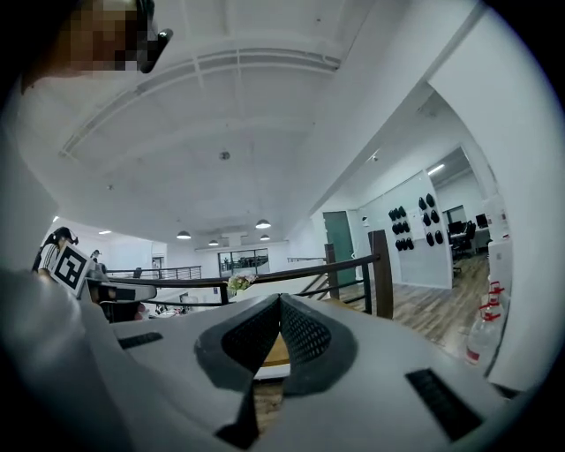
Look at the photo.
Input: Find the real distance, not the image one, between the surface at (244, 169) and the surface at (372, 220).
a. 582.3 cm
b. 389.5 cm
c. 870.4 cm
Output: b
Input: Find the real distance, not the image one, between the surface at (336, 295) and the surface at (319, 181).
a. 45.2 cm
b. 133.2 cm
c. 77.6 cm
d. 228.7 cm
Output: d
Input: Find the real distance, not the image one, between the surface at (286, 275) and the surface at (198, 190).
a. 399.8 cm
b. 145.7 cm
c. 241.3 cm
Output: a
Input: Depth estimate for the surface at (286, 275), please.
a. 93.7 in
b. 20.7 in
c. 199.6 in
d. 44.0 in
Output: d
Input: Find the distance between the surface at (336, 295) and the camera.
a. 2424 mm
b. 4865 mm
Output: a
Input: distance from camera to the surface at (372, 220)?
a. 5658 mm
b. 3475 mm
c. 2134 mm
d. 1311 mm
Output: b
